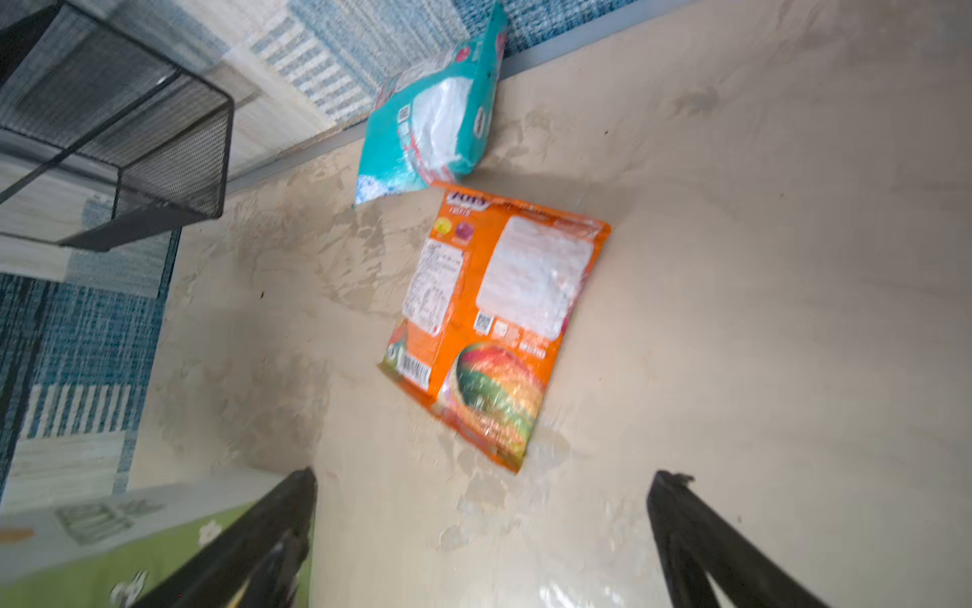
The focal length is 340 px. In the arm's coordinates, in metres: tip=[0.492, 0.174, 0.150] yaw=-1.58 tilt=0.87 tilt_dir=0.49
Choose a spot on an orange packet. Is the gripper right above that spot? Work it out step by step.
Orange packet: at (499, 326)
Going straight down, the gripper lands at: (589, 447)
Error right in the image ≈ -0.046 m
Error up in the image ≈ 0.068 m
Image right, in the arm's axes = (cos(yaw), sin(yaw)) = (cos(-1.58), sin(-1.58)) = (-0.009, -1.000)
Image up, in the arm's axes = (-sin(yaw), cos(yaw)) = (1.000, -0.009)
Move = error right × image right + error up × image up = -0.046 × (-0.009, -1.000) + 0.068 × (1.000, -0.009) = (0.068, 0.045) m
Target = tip + move = (0.492, 0.174) + (0.068, 0.045) = (0.560, 0.219) m
Distance to move = √(0.068² + 0.045²) = 0.082 m
Lined up (within 0.02 m)? 0.082 ≥ 0.02, so no
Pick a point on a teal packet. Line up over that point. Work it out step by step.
Teal packet: at (436, 131)
Going straight down, the gripper lands at: (589, 447)
Error right in the image ≈ -0.092 m
Error up in the image ≈ 0.214 m
Image right, in the arm's axes = (cos(yaw), sin(yaw)) = (cos(-1.58), sin(-1.58)) = (-0.009, -1.000)
Image up, in the arm's axes = (-sin(yaw), cos(yaw)) = (1.000, -0.009)
Move = error right × image right + error up × image up = -0.092 × (-0.009, -1.000) + 0.214 × (1.000, -0.009) = (0.215, 0.090) m
Target = tip + move = (0.492, 0.174) + (0.215, 0.090) = (0.707, 0.264) m
Distance to move = √(0.215² + 0.090²) = 0.233 m
Already lined up (within 0.02 m)? 0.233 ≥ 0.02, so no
